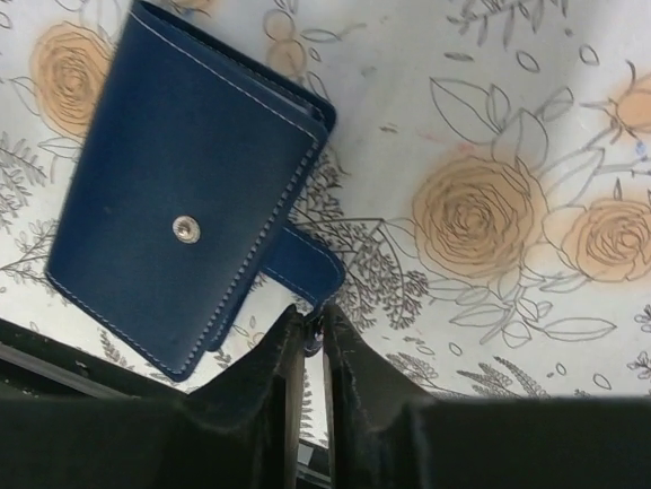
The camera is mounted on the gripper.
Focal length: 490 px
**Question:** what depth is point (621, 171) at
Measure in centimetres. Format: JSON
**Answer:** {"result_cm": 14}

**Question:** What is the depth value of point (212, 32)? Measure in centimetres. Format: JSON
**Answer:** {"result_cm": 16}

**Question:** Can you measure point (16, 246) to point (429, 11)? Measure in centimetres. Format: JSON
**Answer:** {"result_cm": 19}

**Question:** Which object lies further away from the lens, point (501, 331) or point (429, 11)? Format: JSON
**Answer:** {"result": "point (501, 331)"}

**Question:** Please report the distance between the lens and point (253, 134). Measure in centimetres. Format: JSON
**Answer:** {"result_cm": 14}

